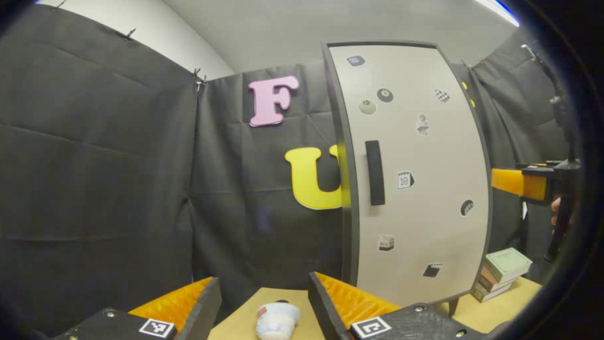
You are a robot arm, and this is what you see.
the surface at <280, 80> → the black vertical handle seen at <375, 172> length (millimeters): 1023
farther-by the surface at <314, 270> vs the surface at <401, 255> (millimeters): 518
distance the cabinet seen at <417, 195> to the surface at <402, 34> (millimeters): 2674
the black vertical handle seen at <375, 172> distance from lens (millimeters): 471
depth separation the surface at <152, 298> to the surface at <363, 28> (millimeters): 1367
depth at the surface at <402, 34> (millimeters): 1912
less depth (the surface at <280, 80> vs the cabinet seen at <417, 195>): cabinet seen at <417, 195>
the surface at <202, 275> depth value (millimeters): 957
